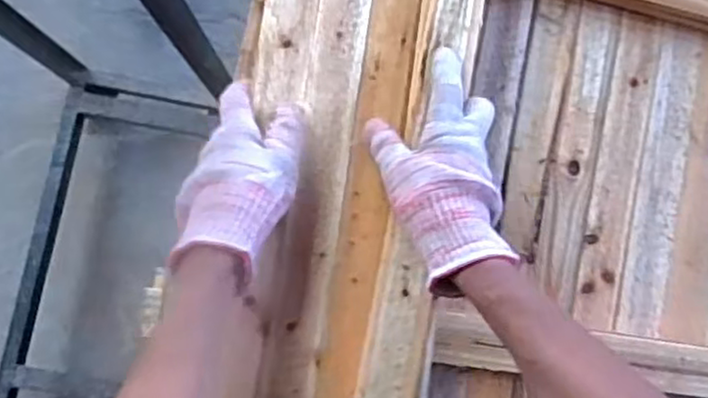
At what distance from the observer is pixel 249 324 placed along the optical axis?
516 mm

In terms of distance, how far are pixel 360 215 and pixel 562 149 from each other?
0.217m

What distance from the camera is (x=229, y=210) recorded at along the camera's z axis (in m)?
0.454

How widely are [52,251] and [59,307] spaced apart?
0.501 ft

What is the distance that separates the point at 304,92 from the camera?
540 millimetres

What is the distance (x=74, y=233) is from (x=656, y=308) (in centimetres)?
160.5

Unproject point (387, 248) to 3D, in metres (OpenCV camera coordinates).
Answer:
(0.026, 0.037, 0.524)

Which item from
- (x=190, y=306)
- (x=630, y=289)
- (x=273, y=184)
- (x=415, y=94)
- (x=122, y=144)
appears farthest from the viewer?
(x=122, y=144)

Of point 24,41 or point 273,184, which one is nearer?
point 273,184

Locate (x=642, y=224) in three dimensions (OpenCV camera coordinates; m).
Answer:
(0.267, 0.023, 0.626)

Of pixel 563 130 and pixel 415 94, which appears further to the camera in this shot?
pixel 563 130

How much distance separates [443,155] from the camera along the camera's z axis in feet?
1.600

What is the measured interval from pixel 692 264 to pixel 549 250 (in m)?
0.140

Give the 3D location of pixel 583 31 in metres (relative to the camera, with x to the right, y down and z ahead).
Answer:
(0.217, -0.159, 0.638)

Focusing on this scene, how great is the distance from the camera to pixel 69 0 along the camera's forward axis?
189.8cm

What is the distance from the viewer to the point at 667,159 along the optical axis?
2.079ft

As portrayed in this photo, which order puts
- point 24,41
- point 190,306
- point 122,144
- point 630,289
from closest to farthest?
point 190,306 → point 630,289 → point 24,41 → point 122,144

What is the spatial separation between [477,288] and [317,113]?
187mm

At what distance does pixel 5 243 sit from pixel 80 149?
33.9 cm

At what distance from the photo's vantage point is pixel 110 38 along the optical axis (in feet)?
6.310

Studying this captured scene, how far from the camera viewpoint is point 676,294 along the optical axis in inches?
24.73

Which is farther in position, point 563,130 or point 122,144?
point 122,144

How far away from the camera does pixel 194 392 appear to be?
408mm
